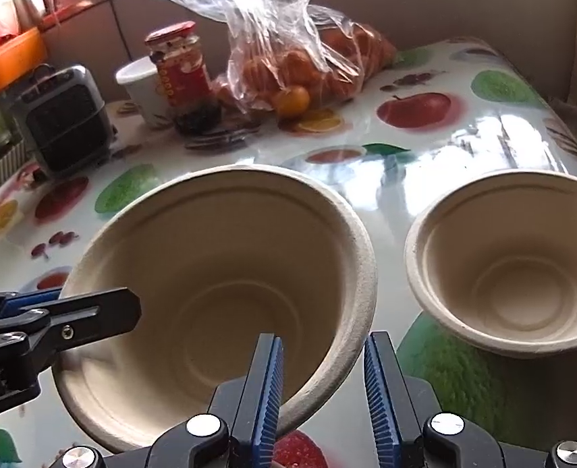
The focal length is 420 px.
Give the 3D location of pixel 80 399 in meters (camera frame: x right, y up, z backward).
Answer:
(-0.075, -0.058, -0.126)

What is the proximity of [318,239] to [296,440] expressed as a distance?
10.4 centimetres

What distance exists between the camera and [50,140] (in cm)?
46.9

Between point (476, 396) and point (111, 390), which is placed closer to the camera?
point (111, 390)

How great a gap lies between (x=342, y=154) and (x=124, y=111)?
450 millimetres

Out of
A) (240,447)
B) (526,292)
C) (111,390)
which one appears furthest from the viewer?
(526,292)

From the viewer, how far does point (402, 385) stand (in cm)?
9.1

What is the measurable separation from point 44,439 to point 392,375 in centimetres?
24.7

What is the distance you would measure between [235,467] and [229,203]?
0.134 metres

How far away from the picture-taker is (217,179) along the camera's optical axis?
0.626 feet

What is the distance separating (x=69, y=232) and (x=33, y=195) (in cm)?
17.0

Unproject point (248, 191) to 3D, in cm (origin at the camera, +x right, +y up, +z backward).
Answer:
(-1.8, 1.9, -18.8)

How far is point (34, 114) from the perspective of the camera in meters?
0.439

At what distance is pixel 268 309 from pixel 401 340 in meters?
0.082

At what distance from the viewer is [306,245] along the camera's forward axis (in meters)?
0.176

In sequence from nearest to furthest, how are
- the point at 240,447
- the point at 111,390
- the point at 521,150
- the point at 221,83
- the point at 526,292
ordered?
1. the point at 240,447
2. the point at 111,390
3. the point at 526,292
4. the point at 521,150
5. the point at 221,83

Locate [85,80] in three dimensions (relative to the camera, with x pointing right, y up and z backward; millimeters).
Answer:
(-266, 198, -468)

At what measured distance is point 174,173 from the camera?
430mm

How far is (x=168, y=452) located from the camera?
7.0cm

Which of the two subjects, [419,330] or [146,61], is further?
[146,61]

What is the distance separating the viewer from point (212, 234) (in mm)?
196

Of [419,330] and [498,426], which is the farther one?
[419,330]

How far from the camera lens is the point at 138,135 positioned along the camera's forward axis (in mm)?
549
